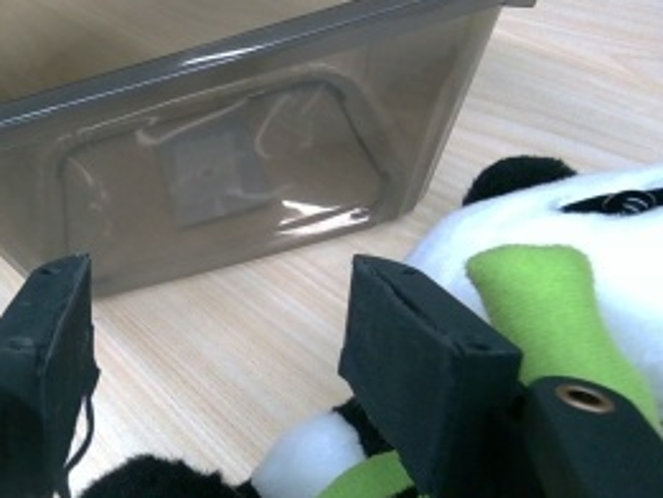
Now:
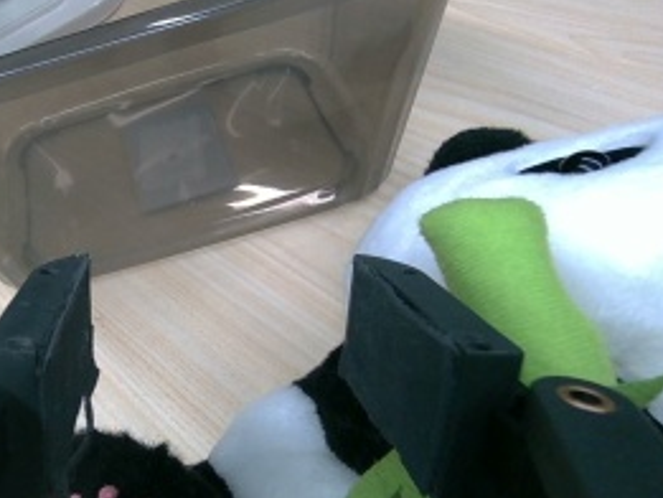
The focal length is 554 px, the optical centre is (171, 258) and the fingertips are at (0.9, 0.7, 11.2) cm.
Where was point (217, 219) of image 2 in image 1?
[252, 236]
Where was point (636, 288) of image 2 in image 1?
out of view
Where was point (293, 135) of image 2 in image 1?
[328, 154]
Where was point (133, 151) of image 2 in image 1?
[168, 166]
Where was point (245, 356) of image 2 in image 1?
[279, 374]
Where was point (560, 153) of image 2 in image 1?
[604, 190]
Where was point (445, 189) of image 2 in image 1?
[488, 224]
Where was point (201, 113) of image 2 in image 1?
[237, 129]
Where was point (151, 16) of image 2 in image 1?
[198, 51]
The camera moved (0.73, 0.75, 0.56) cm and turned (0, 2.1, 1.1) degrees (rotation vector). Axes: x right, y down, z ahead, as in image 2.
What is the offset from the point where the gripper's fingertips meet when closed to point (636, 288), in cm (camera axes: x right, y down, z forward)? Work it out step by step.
Match in image 1: out of view, so can't triangulate
Depth by eye ≈ 10.1 cm
Right of the camera = (x - centre x) · depth / focal length = (636 - 171) · 10.1 / 554 = 8.5 cm
Down from the camera = (y - centre y) · depth / focal length = (288 - 258) · 10.1 / 554 = 0.5 cm
From the fingertips = (right, down, depth) - fingertips = (8.5, 0.5, 10.1) - (0.9, 0.7, 11.2) = (7.6, -0.2, -1.1) cm
Between the fingers? no
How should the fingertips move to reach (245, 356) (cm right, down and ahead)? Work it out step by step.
Match in image 1: (279, 374)
Lens distortion: small
Without the rotation = (279, 374) rotated by (0, -2.1, -1.1) degrees = (260, 371)
Shift in x = 260 - 245 = 15 px
Pixels from centre = 260 - 171 = 89 px
Depth = (focal length · move right - pixels from centre · move ahead) / shift = (554 · 0.73 - 89 · 0.56) / 15 = (404.42 - 49.84) / 15 = 354.58 / 15 = 23.6 cm
Right of the camera = (x - centre x) · depth / focal length = (245 - 171) · 23.6 / 554 = 3.2 cm
Down from the camera = (y - centre y) · depth / focal length = (356 - 258) · 23.6 / 554 = 4.2 cm
From the fingertips = (right, down, depth) - fingertips = (3.2, 4.2, 23.6) - (0.9, 0.7, 11.2) = (2.3, 3.5, 12.4) cm
Between the fingers? no
